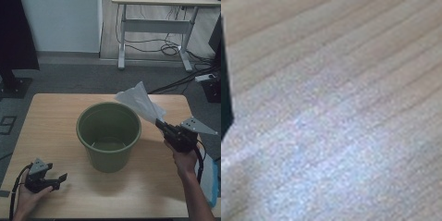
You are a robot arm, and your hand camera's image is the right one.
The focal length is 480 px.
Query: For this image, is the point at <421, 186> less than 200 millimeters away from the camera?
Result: yes
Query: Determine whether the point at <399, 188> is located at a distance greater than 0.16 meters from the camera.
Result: no
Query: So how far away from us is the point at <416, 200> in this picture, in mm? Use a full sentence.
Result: The z-distance from the camera to the point at <416, 200> is 127 millimeters.
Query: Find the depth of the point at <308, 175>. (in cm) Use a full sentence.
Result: The point at <308, 175> lies at roughly 12.9 centimeters from the camera.
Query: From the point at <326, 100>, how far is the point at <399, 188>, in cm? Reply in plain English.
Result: Straight-line distance, the point at <326, 100> to the point at <399, 188>: 3.2 centimeters.
